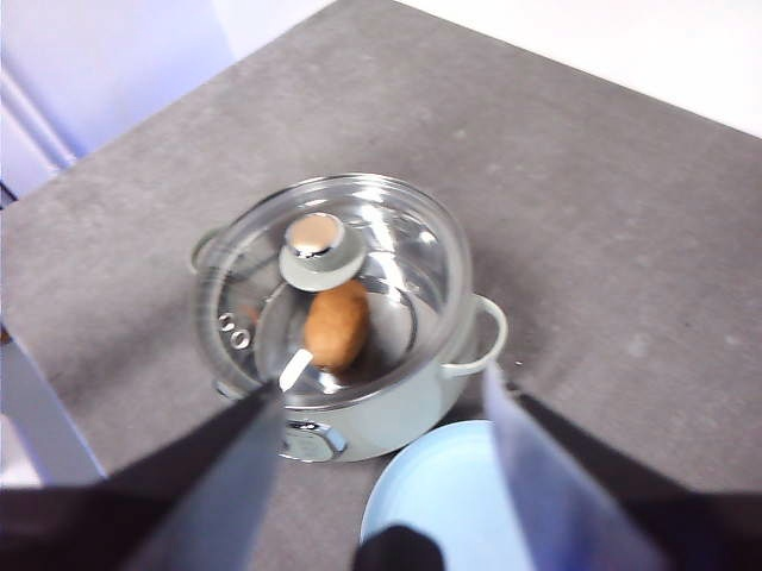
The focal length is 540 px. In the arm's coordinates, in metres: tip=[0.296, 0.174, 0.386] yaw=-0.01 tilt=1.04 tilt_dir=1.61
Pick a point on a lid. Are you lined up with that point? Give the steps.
Lid: at (329, 231)
Spot straight below the gripper: below the image
Gap right in the image ≈ -0.060 m
Gap up in the image ≈ 0.216 m
Image right, in the arm's axes = (cos(yaw), sin(yaw)) = (cos(-0.01), sin(-0.01)) = (1.000, -0.010)
Image up, in the arm's axes = (-sin(yaw), cos(yaw)) = (0.010, 1.000)
Move = gap right × image right + gap up × image up = -0.060 × (1.000, -0.010) + 0.216 × (0.010, 1.000) = (-0.058, 0.217) m
Goal = tip + move = (0.296, 0.174) + (-0.058, 0.217) = (0.238, 0.391) m
Distance to move = √((-0.058)² + 0.217²) = 0.225 m
Lined up (within 0.02 m)? 0.225 ≥ 0.02, so no
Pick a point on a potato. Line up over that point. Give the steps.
Potato: at (337, 324)
Spot straight below the gripper: below the image
Gap right in the image ≈ -0.067 m
Gap up in the image ≈ 0.194 m
Image right, in the arm's axes = (cos(yaw), sin(yaw)) = (cos(-0.01), sin(-0.01)) = (1.000, -0.010)
Image up, in the arm's axes = (-sin(yaw), cos(yaw)) = (0.010, 1.000)
Move = gap right × image right + gap up × image up = -0.067 × (1.000, -0.010) + 0.194 × (0.010, 1.000) = (-0.065, 0.195) m
Goal = tip + move = (0.296, 0.174) + (-0.065, 0.195) = (0.231, 0.369) m
Distance to move = √((-0.065)² + 0.195²) = 0.206 m
Lined up already (within 0.02 m)? 0.206 ≥ 0.02, so no
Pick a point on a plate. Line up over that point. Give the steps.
Plate: at (443, 490)
Spot straight below the gripper: below the image
Gap right in the image ≈ 0.018 m
Gap up in the image ≈ 0.084 m
Image right, in the arm's axes = (cos(yaw), sin(yaw)) = (cos(-0.01), sin(-0.01)) = (1.000, -0.010)
Image up, in the arm's axes = (-sin(yaw), cos(yaw)) = (0.010, 1.000)
Move = gap right × image right + gap up × image up = 0.018 × (1.000, -0.010) + 0.084 × (0.010, 1.000) = (0.019, 0.084) m
Goal = tip + move = (0.296, 0.174) + (0.019, 0.084) = (0.315, 0.258) m
Distance to move = √(0.019² + 0.084²) = 0.086 m
Lined up already (within 0.02 m)? 0.086 ≥ 0.02, so no
